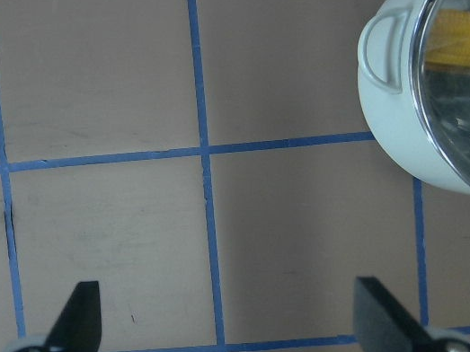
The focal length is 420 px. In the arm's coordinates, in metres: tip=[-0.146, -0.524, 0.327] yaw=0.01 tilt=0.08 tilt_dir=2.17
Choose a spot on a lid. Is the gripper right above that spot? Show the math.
Lid: pixel (443, 71)
Where the gripper would land: (215, 178)
Gap right in the image ≈ 0.225 m
Gap up in the image ≈ 0.112 m
Image right, in the arm's axes = (cos(yaw), sin(yaw)) = (cos(0.01), sin(0.01)) = (1.000, 0.010)
Image up, in the arm's axes = (-sin(yaw), cos(yaw)) = (-0.010, 1.000)
Move = gap right × image right + gap up × image up = 0.225 × (1.000, 0.010) + 0.112 × (-0.010, 1.000) = (0.224, 0.114) m
New position = tip + move = (-0.146, -0.524) + (0.224, 0.114) = (0.078, -0.410) m
Distance to move = √(0.224² + 0.114²) = 0.251 m
Lined up (within 0.02 m)? 0.251 ≥ 0.02, so no
